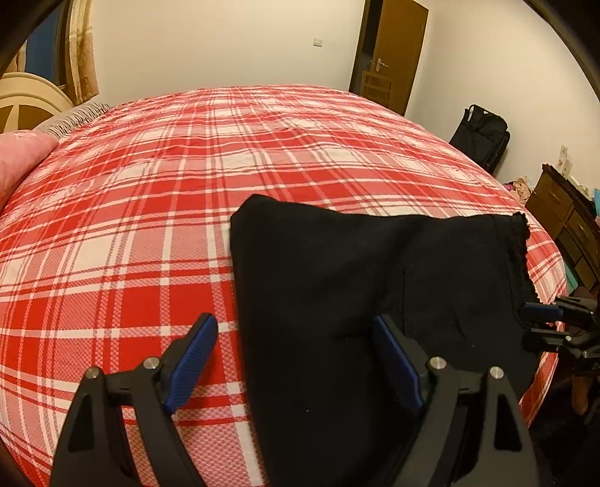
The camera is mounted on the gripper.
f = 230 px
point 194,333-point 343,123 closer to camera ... Point 194,333
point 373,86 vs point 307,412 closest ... Point 307,412
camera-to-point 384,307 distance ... 14.3 cm
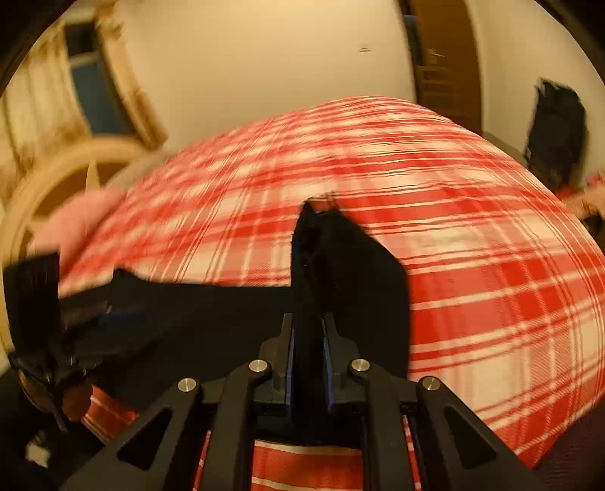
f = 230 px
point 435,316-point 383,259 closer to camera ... Point 435,316
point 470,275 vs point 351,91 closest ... Point 470,275
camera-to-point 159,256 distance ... 34.4 cm
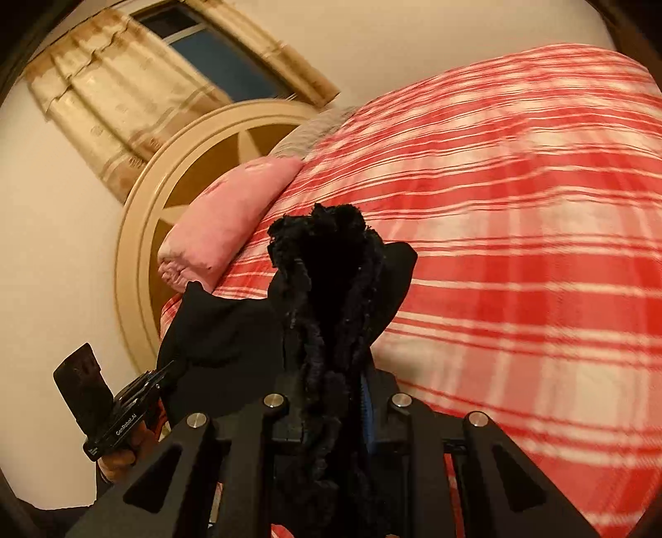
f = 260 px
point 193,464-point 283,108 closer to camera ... Point 193,464
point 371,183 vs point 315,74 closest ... Point 371,183
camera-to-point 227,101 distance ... 111.4 cm
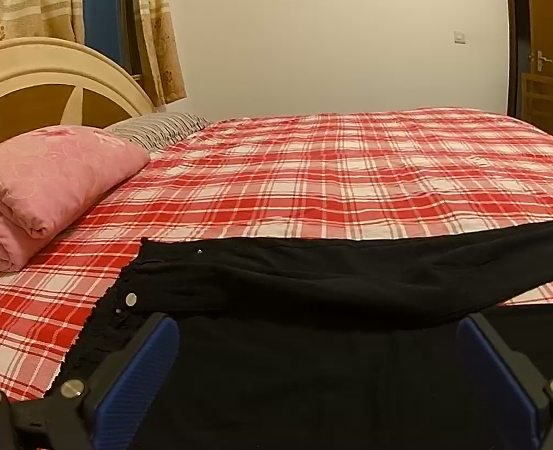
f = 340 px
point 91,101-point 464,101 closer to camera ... Point 91,101
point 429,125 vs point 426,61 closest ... Point 429,125
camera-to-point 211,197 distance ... 63.8 cm
